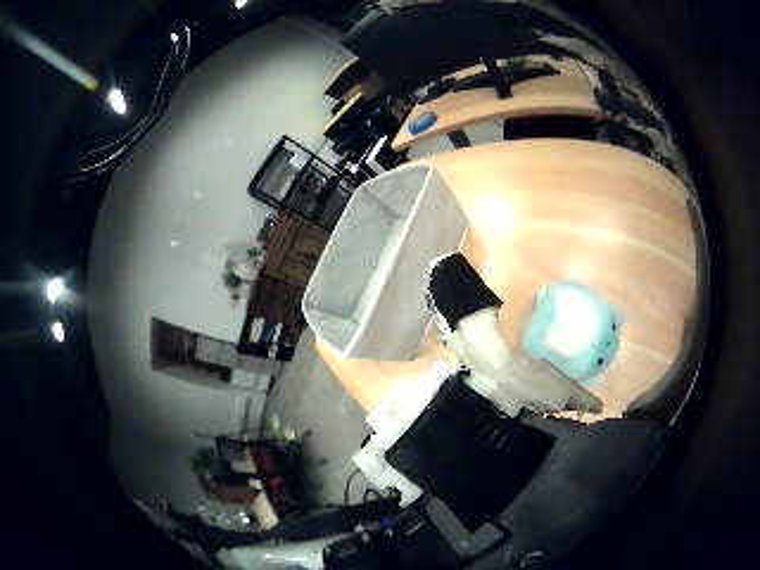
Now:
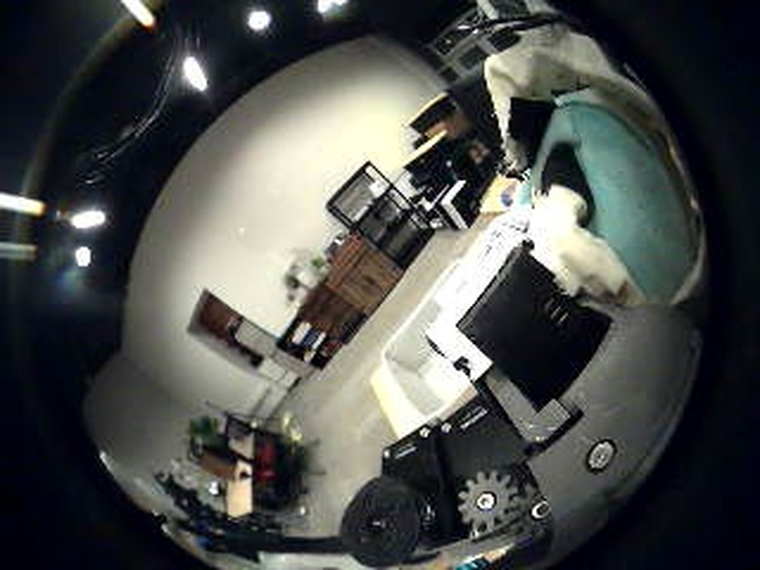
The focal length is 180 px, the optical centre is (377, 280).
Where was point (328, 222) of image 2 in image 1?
[254, 206]
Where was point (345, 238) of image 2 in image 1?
[275, 219]
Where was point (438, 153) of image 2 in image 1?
[356, 114]
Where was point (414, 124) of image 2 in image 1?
[329, 91]
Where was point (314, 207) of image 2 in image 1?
[238, 196]
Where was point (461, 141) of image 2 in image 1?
[379, 99]
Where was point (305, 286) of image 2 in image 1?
[246, 280]
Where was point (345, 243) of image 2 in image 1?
[276, 224]
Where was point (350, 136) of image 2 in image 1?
[263, 115]
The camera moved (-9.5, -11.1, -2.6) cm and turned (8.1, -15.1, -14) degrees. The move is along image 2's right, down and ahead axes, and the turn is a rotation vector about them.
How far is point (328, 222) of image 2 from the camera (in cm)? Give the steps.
Match in image 1: (254, 206)
Lens distortion: too large to triangulate
Depth by eye ≈ 250.6 cm
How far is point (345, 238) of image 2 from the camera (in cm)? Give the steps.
Match in image 1: (275, 219)
Lens distortion: too large to triangulate
Depth by eye ≈ 234.5 cm
